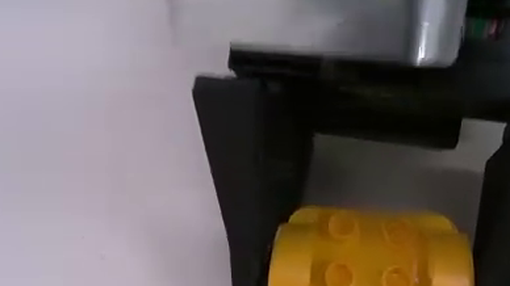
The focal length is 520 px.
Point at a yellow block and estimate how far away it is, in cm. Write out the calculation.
Location: (366, 273)
Endpoints: (270, 270), (472, 284)
Span in pixels = √((472 − 270)² + (284 − 270)²) = 202 px
Physical span ≈ 5.3 cm
Distance from the camera = focal length × physical span / span in pixels = 520 × 5.3 / 202 = 13.6 cm
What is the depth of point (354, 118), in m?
0.170
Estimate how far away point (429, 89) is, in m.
0.120
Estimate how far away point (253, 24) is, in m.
0.086
